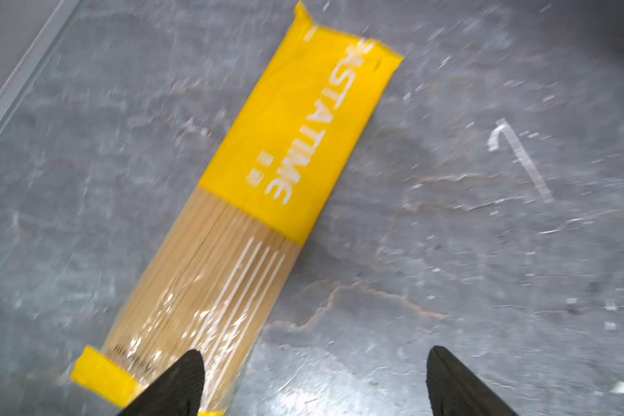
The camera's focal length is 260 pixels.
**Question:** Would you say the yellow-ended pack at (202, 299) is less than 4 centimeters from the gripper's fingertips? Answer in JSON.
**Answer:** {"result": false}

